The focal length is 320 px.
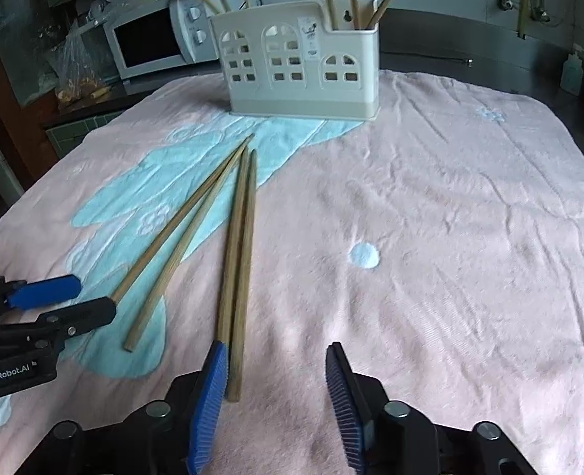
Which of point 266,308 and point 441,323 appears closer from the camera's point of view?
point 441,323

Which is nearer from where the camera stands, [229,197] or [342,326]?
[342,326]

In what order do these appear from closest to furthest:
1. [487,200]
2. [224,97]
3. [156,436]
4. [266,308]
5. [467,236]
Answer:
[156,436] < [266,308] < [467,236] < [487,200] < [224,97]

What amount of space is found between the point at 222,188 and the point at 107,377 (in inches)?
7.08

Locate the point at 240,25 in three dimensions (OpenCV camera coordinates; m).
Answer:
(-0.054, -0.249, 0.307)

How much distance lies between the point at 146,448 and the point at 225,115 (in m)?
0.42

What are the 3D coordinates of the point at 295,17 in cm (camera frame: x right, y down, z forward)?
(0.7, -23.6, 28.1)

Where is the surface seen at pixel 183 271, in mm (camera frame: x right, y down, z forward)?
(-75, 23, 209)

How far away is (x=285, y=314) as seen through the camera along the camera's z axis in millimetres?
175

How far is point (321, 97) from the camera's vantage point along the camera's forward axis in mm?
343

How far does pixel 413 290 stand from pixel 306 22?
285 mm

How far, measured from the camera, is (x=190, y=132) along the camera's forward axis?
0.38 meters

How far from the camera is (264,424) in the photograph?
0.13 metres

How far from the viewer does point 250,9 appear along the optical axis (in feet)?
0.94

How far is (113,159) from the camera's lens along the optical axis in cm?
36.7

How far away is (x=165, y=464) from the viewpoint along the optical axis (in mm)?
55

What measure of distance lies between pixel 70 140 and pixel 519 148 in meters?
1.31

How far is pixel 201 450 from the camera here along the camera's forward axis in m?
0.06

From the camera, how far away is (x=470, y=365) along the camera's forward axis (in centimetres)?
13.6

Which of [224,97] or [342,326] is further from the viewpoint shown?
[224,97]

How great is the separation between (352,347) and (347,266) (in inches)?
2.17

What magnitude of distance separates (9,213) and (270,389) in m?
0.47

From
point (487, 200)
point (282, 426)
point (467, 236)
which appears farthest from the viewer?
point (487, 200)
